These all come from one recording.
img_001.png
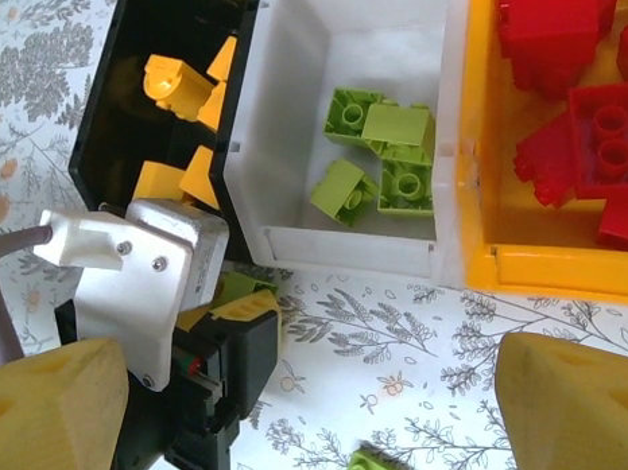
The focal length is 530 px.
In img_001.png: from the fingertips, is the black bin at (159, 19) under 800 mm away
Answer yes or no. Yes
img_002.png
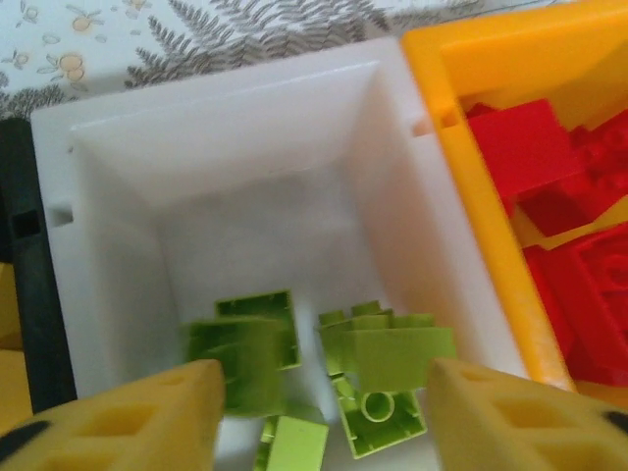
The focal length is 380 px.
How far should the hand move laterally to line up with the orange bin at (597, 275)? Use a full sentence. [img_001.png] Centering the tool tip on the orange bin at (597, 275) calls for a sideways translation of 127 mm to the right.
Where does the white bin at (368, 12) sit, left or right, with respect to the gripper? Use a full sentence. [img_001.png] To grasp the white bin at (368, 12), the jaws have to slide right.
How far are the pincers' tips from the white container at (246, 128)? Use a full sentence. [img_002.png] The separation between the fingertips and the white container at (246, 128) measures 91 mm.
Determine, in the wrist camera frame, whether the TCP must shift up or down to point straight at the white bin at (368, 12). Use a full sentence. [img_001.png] For the jaws to point directly at the white bin at (368, 12), the camera frame direction is up.
